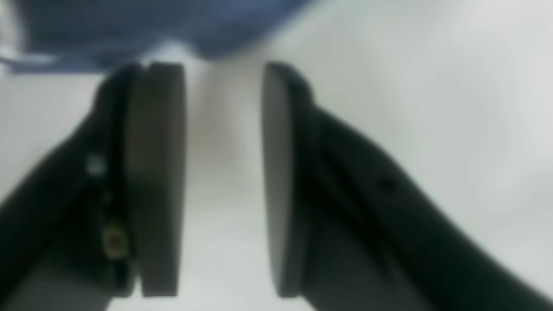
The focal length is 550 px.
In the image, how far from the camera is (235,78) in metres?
0.168

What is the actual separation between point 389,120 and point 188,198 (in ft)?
0.223

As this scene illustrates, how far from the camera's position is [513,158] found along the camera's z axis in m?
0.177

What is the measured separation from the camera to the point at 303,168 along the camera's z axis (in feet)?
0.291

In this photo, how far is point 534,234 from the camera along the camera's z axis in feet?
0.572

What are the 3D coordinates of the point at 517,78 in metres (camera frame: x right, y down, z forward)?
(0.074, -0.024, 0.179)

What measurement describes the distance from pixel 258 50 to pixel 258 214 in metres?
0.051

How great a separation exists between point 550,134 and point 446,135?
0.103 feet

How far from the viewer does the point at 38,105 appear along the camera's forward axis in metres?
0.173

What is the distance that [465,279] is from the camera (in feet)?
0.217

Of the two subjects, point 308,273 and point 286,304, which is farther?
point 286,304

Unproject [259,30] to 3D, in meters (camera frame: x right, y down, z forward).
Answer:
(-0.006, -0.038, 0.164)

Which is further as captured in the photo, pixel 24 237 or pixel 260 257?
pixel 260 257

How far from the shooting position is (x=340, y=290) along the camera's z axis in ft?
0.285

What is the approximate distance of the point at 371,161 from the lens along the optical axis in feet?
0.286

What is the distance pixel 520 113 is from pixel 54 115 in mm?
147

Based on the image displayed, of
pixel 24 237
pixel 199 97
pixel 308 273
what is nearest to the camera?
pixel 24 237

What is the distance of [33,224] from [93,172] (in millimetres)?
15

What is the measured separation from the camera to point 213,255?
172 mm

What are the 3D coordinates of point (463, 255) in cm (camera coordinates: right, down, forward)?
(2.2, 1.2, 7.0)

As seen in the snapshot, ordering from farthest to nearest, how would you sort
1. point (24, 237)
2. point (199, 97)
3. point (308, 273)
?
point (199, 97) > point (308, 273) > point (24, 237)

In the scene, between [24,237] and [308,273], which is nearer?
[24,237]

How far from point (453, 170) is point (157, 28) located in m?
0.100
